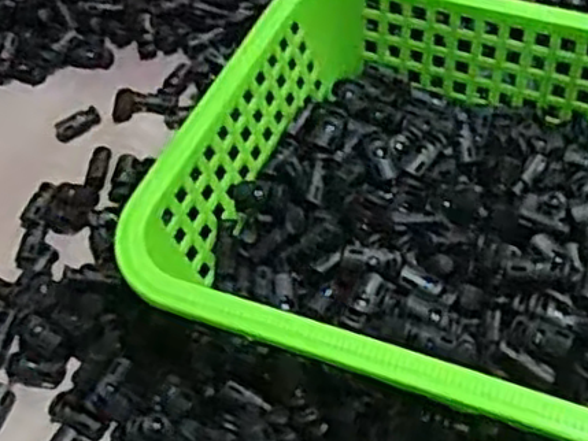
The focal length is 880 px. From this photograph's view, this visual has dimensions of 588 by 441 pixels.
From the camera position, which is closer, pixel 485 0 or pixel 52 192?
pixel 485 0

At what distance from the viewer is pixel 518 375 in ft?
1.17

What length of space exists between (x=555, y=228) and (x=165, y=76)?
284 mm

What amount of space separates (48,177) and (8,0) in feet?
0.50

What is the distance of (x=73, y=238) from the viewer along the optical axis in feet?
1.58

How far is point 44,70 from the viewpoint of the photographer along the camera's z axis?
22.63 inches

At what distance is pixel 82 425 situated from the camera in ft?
1.33

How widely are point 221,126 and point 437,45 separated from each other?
0.429 feet

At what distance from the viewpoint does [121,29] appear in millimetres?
590

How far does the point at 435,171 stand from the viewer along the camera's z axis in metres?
0.43

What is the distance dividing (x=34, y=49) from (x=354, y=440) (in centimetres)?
34.8

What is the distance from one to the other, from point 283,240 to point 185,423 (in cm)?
9.3

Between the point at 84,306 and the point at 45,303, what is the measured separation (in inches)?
0.91

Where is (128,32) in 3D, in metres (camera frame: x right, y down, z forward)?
(-0.111, -0.127, 0.590)

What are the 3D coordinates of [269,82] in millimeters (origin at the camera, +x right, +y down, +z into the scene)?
(-13, -71, 452)

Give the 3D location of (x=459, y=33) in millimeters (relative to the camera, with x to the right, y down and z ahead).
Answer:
(88, -99, 458)

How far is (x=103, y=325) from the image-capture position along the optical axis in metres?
0.41

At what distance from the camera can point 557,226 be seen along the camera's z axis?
0.39 metres

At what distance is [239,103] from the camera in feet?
1.42
